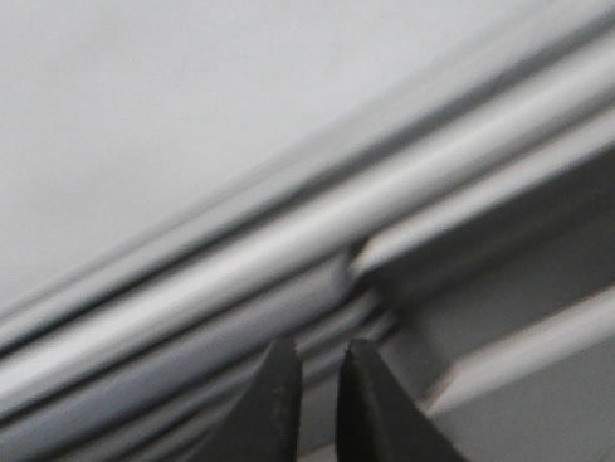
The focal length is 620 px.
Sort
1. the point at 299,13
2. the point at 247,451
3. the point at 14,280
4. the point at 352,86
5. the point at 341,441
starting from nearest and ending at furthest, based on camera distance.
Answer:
the point at 247,451, the point at 341,441, the point at 299,13, the point at 352,86, the point at 14,280

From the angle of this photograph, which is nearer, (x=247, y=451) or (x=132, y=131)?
(x=247, y=451)

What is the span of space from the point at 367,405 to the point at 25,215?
0.648ft

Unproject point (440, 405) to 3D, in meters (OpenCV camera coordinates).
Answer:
(0.041, 0.054, 0.192)

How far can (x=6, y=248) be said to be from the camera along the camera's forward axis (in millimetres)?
256

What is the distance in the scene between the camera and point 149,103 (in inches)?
8.62

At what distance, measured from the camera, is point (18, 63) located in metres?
0.196

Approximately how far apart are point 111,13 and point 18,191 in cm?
8.3

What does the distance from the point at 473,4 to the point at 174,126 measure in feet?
0.392

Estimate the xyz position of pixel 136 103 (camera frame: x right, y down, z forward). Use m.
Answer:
(-0.060, -0.044, 0.217)

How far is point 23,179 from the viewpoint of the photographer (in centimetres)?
23.0

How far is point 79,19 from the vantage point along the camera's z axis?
19.0cm

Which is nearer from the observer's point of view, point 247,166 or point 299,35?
point 299,35

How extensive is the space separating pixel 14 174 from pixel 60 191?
1.8 cm

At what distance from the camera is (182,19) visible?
196 millimetres

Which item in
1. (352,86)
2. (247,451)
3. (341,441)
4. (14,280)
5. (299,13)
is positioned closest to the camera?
(247,451)

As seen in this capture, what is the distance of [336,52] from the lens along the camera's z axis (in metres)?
0.224

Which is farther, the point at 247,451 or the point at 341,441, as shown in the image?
the point at 341,441

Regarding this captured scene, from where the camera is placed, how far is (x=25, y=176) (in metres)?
0.229

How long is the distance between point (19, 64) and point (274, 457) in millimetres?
168

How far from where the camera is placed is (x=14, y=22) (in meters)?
0.187

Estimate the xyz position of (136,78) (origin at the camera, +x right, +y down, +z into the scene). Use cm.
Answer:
(-5.7, -5.1, 20.9)
